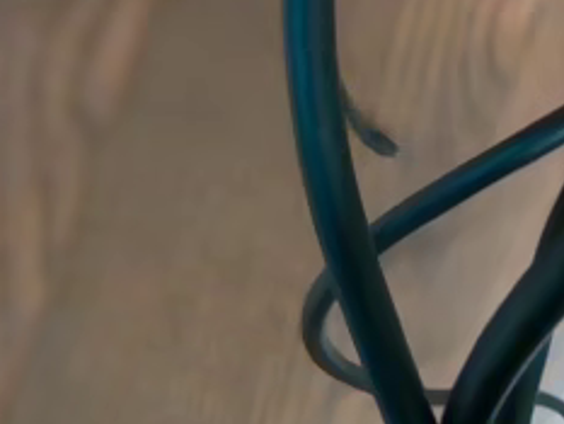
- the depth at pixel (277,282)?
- 39.2 cm.
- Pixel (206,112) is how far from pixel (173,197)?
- 4.4 cm.
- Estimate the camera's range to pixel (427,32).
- 37.5 cm.
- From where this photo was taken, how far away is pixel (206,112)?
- 40.2 cm.
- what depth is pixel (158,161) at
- 40.8 cm.
